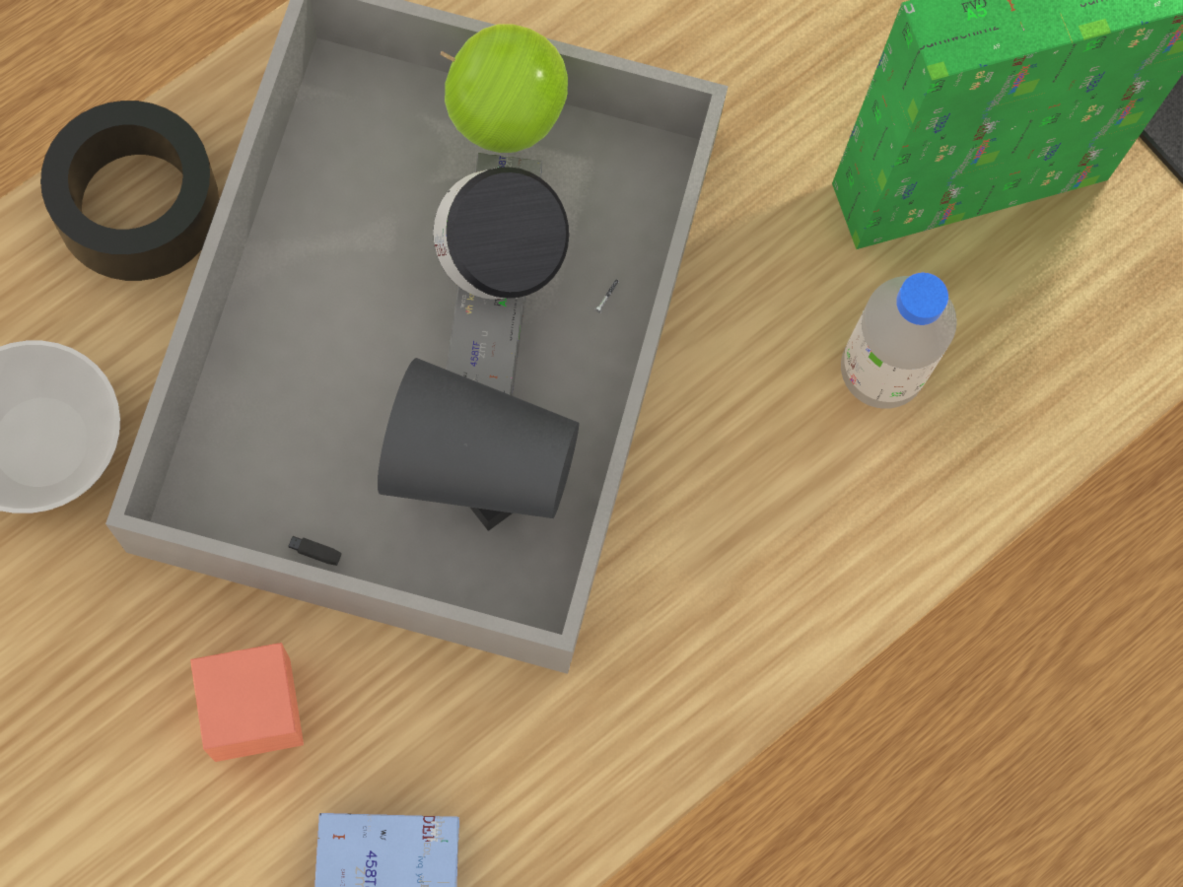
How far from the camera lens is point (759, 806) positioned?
1961 millimetres

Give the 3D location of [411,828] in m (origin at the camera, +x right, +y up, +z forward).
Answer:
(-0.112, -0.239, 1.269)

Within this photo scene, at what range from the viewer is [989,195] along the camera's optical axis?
1.401 metres

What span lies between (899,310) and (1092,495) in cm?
86.1

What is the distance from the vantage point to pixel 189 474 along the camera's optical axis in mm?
1354

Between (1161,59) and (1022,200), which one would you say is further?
(1022,200)

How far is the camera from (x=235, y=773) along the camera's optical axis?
1.302 metres

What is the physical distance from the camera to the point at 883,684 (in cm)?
200.1

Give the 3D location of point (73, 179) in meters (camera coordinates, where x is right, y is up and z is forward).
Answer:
(-0.349, 0.178, 1.379)

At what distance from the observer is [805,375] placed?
139.6cm

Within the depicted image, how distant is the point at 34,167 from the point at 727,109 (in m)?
0.948

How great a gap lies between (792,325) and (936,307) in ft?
0.525

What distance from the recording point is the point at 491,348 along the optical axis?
1.349 metres

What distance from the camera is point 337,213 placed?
1.412 m

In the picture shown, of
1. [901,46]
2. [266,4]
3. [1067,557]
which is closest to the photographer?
[901,46]

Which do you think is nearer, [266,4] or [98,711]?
[98,711]

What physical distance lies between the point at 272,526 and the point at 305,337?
0.133 m
